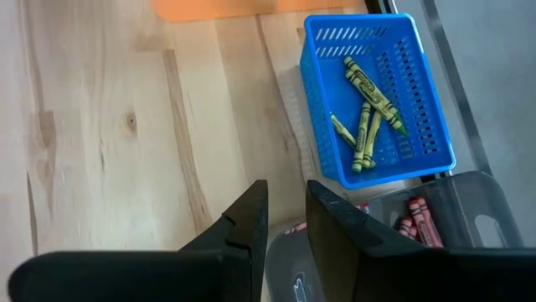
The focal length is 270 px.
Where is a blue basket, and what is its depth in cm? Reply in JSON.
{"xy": [377, 38], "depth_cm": 27.8}
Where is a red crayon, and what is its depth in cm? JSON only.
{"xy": [427, 215], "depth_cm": 26.9}
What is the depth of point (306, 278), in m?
0.24
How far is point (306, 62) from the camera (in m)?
0.26
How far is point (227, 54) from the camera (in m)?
0.28
